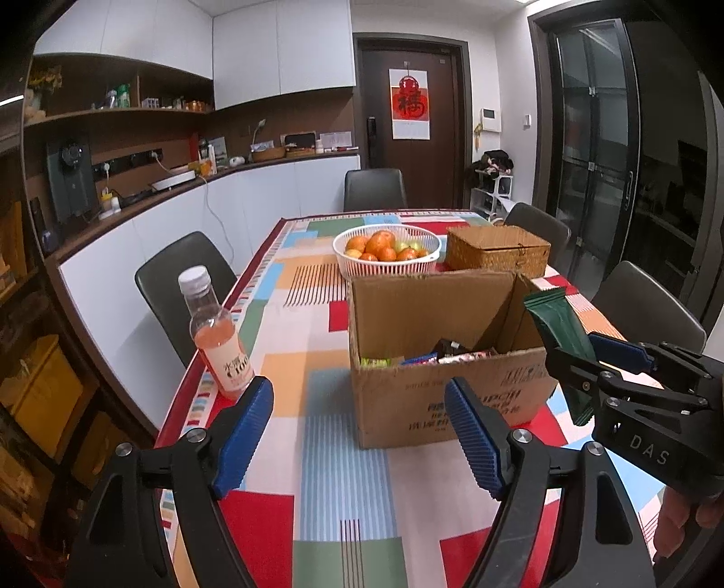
quick check: pixel [328, 459] or pixel [209, 112] closer to cam?
pixel [328, 459]

What is the distance between the camera and pixel [185, 156]? (Unit: metres)
1.60 m

Can you measure pixel [185, 156] to pixel [301, 178]? (Unit: metres)
0.98 m

Work out whether pixel [450, 124] or pixel [358, 100] is the more distant one.
pixel [450, 124]

Could you work out the distance between pixel [328, 459] and pixel [450, 124]? (Unit: metres)
2.63 m

Work out whether pixel [353, 506] or pixel [301, 178] is the more distant one.
pixel [301, 178]

